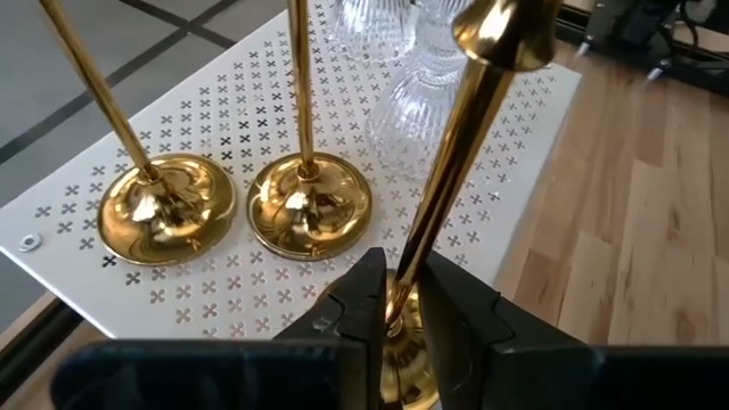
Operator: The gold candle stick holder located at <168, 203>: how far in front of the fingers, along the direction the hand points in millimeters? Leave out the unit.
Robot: 70
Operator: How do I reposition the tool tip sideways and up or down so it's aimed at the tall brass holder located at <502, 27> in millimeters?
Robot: 7 right and 61 up
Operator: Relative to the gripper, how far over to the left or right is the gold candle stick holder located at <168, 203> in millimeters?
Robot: 106 left
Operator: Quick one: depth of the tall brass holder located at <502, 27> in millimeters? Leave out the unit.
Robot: 47
